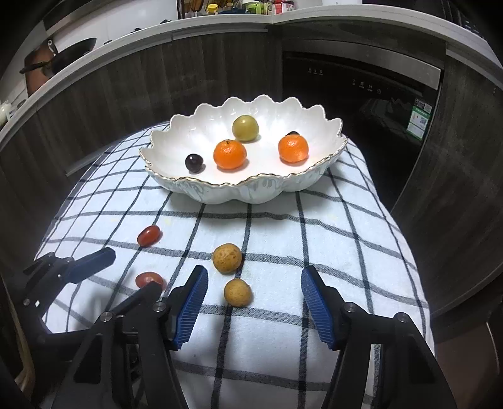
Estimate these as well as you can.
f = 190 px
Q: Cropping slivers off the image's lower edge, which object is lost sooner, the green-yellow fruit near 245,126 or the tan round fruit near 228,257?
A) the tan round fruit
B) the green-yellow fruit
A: A)
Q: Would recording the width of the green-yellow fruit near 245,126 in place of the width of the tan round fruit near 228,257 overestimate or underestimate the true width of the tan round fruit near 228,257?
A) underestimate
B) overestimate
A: B)
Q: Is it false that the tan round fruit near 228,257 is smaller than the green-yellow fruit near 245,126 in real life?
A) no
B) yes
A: A)
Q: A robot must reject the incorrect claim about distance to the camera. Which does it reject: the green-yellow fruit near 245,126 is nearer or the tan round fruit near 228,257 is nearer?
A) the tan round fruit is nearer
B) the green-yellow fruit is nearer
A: B)
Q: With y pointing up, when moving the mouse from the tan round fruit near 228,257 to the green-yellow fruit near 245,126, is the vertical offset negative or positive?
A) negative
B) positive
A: B)
